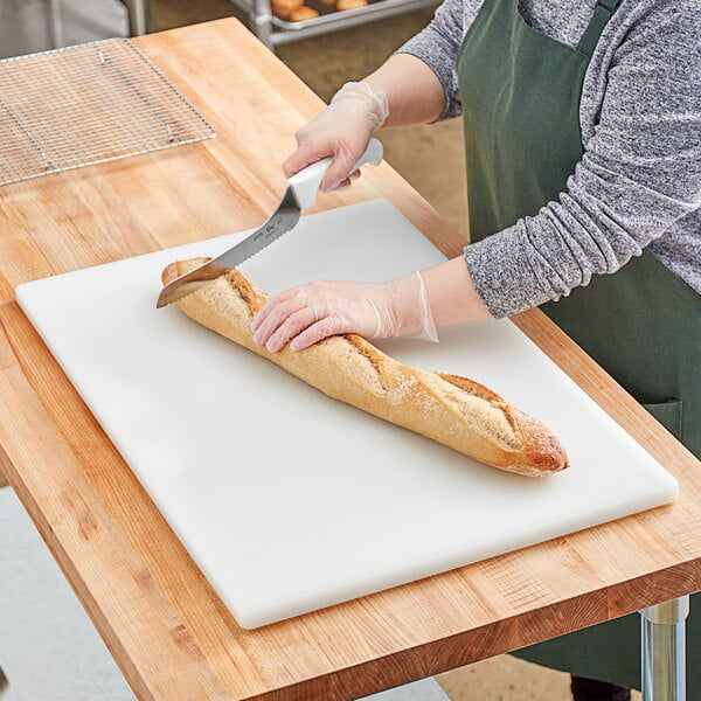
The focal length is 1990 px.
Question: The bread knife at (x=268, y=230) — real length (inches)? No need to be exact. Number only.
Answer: 13

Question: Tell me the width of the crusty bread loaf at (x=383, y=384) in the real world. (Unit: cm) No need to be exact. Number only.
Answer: 6

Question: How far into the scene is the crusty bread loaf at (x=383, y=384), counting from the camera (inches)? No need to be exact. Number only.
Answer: 83

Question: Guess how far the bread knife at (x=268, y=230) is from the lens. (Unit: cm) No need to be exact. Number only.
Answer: 230

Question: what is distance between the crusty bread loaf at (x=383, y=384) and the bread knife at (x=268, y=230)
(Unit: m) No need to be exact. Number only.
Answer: 0.29

